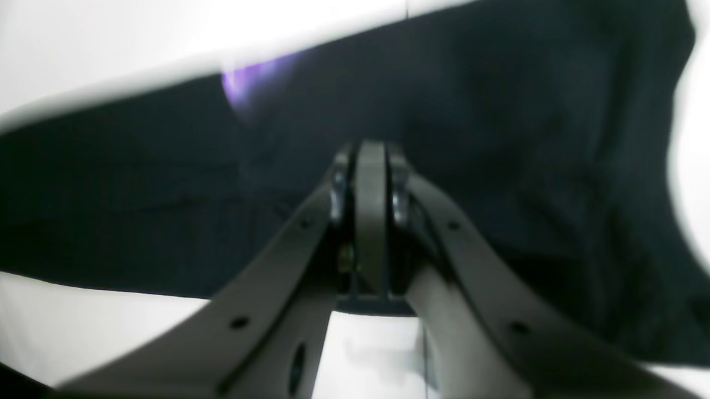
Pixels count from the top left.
Between point (x=659, y=113) and point (x=371, y=5), how far is it in mm? A rough figure will do. -> 176
which one is more distant point (x=502, y=49) or point (x=517, y=292) -> point (x=502, y=49)
Give the depth of the black cloth at (x=511, y=127) relative to the camera. Answer in mm. A rough figure will do. -> 200
Distance of point (x=351, y=33) from the lens in mm? A rough figure will do. -> 225
What distance separates the black cloth at (x=511, y=127) from point (x=502, y=49) in mm? A rough figure will do. -> 47
Tell me the distance from the viewpoint to point (x=659, y=113). Answer in mm. A rough figure will do. -> 179
Can you measure point (x=626, y=237) to point (x=517, y=292) in mm? A rough figure will do. -> 167
Please tell me whether point (x=371, y=5) or point (x=626, y=237) is farther from the camera. -> point (x=371, y=5)
